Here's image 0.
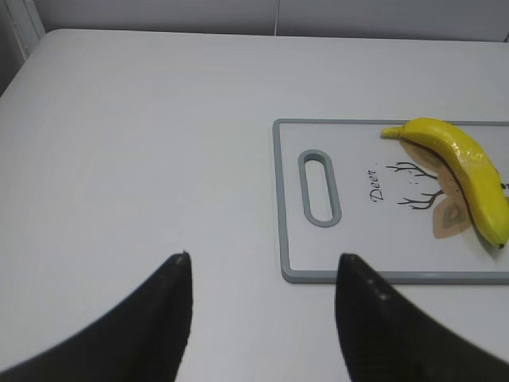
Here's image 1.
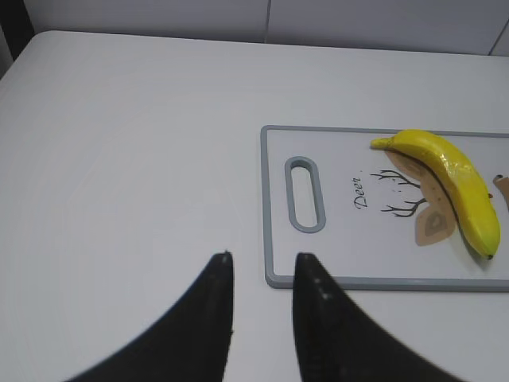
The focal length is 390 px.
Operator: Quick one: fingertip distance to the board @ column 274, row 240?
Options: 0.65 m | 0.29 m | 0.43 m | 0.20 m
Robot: 0.29 m
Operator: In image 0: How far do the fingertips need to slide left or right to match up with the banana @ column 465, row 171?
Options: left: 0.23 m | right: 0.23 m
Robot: right: 0.23 m
